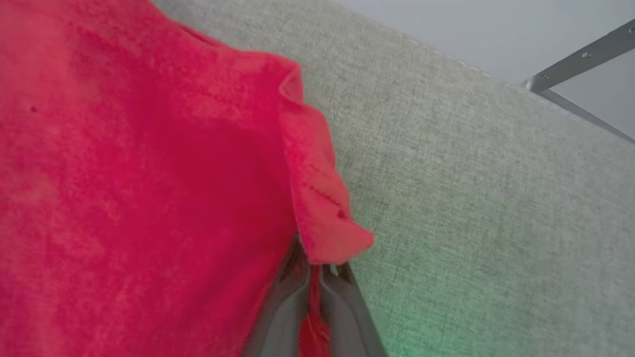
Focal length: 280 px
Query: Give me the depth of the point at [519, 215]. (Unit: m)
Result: The camera sees the point at [519, 215] at a depth of 0.12 m.
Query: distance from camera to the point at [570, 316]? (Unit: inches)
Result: From the lens, the point at [570, 316] is about 4 in away.
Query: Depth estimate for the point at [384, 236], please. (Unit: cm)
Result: The depth of the point at [384, 236] is 11 cm.
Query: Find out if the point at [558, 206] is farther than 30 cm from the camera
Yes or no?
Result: No.
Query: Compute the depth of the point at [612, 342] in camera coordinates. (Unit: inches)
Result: The distance from the camera to the point at [612, 342] is 5 in.
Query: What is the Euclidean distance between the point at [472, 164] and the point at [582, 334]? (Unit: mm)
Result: Measured point to point, the point at [472, 164] and the point at [582, 334] are 84 mm apart.
